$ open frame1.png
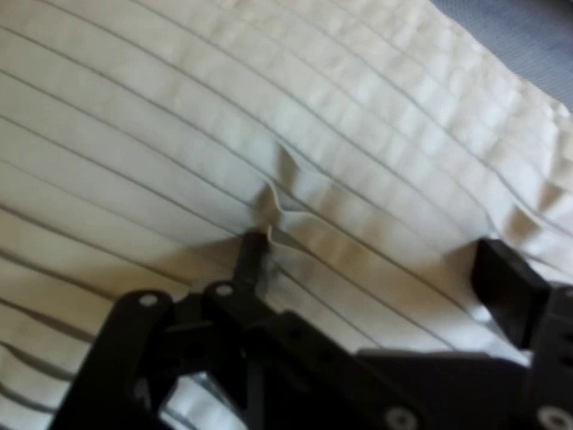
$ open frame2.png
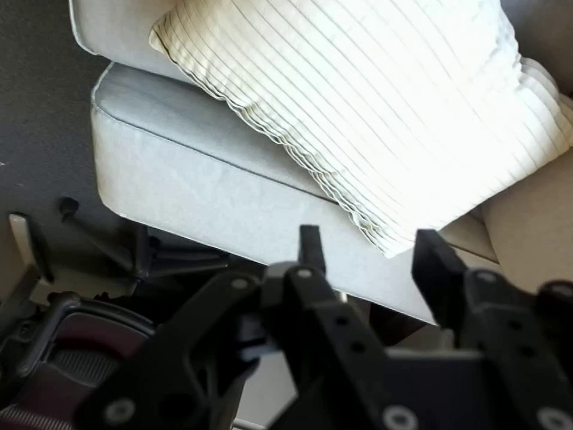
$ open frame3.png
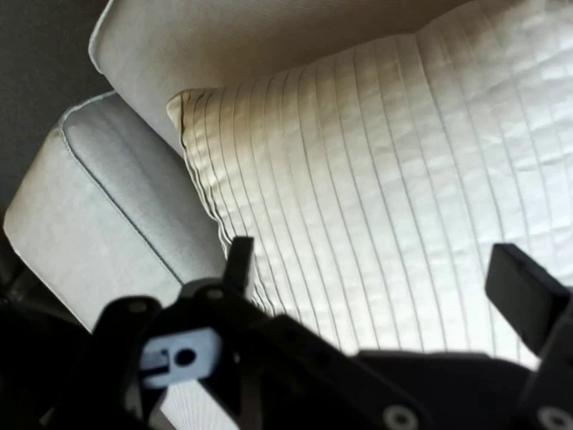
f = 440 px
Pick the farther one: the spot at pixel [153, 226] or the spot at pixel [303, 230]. spot at pixel [153, 226]
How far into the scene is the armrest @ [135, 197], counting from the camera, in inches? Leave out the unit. 17.1
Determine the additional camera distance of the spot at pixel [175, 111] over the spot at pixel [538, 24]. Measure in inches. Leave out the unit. 4.6
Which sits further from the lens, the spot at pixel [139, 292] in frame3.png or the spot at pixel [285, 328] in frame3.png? spot at pixel [139, 292] in frame3.png
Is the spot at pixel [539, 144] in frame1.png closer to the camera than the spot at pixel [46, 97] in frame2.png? yes
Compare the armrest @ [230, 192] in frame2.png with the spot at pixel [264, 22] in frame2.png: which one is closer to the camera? spot at pixel [264, 22] in frame2.png
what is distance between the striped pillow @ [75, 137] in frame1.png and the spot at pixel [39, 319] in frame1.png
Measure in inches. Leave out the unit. 2.4
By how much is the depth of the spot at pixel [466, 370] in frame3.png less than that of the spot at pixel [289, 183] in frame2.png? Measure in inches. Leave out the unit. 19.6
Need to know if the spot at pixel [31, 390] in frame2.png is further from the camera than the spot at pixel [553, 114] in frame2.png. yes
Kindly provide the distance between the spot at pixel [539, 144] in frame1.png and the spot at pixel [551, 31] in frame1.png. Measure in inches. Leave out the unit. 8.1
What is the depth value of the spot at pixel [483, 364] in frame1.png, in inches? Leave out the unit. 3.7
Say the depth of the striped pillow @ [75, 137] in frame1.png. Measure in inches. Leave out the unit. 5.9
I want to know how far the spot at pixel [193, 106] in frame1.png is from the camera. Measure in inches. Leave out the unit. 6.2
